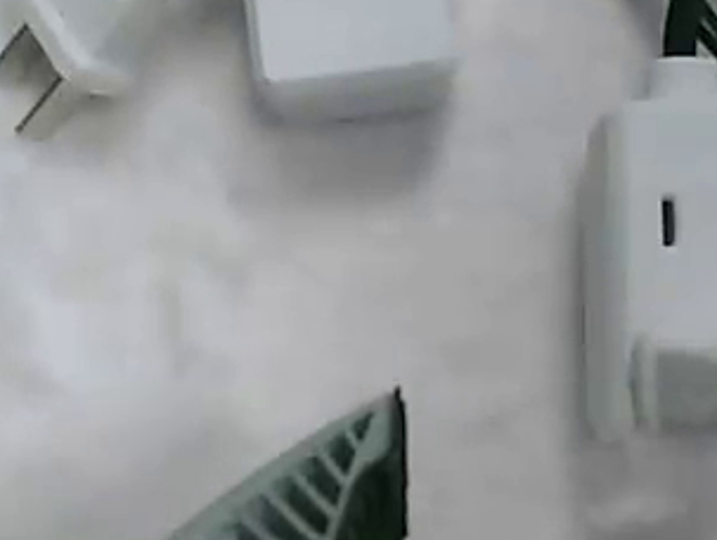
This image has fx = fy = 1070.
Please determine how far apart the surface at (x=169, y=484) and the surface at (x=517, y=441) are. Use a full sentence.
The 3D distance between the surface at (x=169, y=484) and the surface at (x=517, y=441) comes to 5.2 centimetres.
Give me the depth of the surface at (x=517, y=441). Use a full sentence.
The picture puts the surface at (x=517, y=441) at a depth of 15.8 centimetres.
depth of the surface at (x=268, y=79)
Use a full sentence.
Measured from the camera, the surface at (x=268, y=79) is 15.0 centimetres away.
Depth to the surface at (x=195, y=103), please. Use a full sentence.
From the lens, the surface at (x=195, y=103) is about 16.4 centimetres away.
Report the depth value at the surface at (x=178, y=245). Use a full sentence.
The z-distance from the camera to the surface at (x=178, y=245) is 16.4 centimetres.
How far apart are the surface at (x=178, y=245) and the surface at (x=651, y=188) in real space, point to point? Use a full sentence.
distance from the surface at (x=178, y=245) to the surface at (x=651, y=188) is roughly 7.0 centimetres
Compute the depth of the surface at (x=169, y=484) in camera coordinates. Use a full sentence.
The depth of the surface at (x=169, y=484) is 16.3 centimetres.
